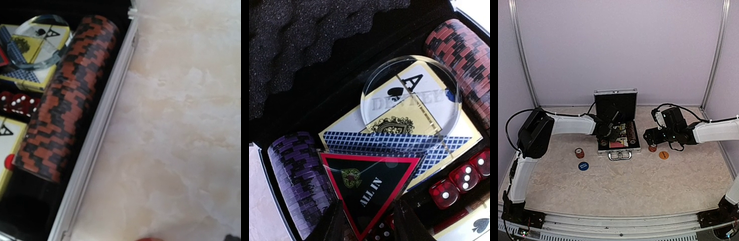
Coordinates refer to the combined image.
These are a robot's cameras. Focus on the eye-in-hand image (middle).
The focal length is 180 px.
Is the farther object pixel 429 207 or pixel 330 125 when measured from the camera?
pixel 330 125

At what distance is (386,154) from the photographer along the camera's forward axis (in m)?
0.097

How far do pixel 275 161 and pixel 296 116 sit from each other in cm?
3.5

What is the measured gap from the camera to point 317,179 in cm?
10.4

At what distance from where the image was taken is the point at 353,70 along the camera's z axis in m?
0.111

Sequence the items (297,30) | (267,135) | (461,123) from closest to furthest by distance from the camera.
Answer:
1. (297,30)
2. (461,123)
3. (267,135)

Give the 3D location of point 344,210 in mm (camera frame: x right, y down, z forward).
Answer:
(-15, 52, 93)

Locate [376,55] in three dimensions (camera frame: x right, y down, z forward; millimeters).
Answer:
(5, -41, 109)

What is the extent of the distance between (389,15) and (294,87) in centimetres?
7.9

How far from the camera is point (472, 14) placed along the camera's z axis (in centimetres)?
13.9

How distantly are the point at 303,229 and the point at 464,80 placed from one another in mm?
134

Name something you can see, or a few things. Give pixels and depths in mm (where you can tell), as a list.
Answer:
- clear dealer button (410,98)
- blue deck (355,140): 110 mm

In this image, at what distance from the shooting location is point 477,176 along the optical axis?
0.090 m

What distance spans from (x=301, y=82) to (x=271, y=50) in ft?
0.119

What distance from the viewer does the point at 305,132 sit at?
0.118m

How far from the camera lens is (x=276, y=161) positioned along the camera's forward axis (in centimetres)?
10.8

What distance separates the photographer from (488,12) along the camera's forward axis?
0.134m

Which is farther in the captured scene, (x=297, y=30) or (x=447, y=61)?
(x=447, y=61)
